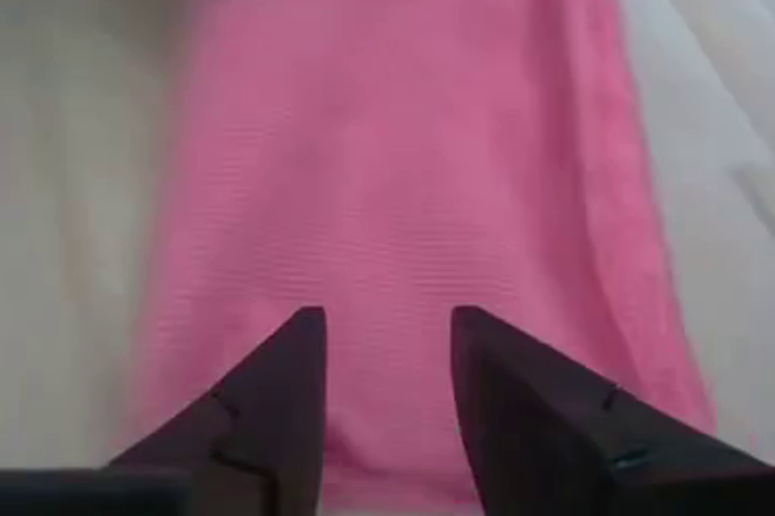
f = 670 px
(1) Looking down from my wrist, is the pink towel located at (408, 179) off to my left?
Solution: nope
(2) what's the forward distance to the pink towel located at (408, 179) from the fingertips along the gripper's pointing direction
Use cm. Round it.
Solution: 8 centimeters
